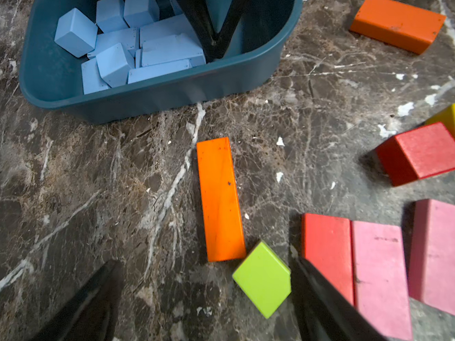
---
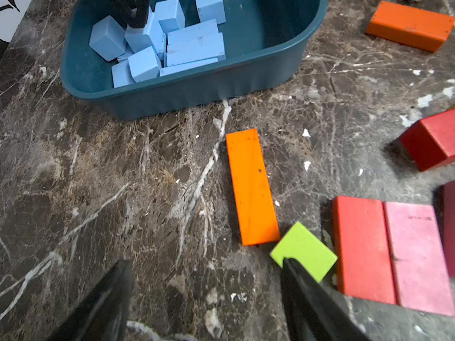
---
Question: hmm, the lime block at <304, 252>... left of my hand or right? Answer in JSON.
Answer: {"answer": "right"}

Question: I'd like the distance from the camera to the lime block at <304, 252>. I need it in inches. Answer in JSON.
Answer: {"answer_in": 5.9}

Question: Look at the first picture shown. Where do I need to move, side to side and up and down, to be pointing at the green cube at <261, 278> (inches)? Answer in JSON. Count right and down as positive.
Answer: {"right_in": 1.5, "down_in": 2.1}

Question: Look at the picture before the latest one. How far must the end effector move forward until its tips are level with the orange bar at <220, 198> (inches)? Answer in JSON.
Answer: {"answer_in": 3.2}

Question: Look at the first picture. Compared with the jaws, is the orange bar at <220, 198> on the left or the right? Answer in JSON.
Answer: {"answer": "right"}

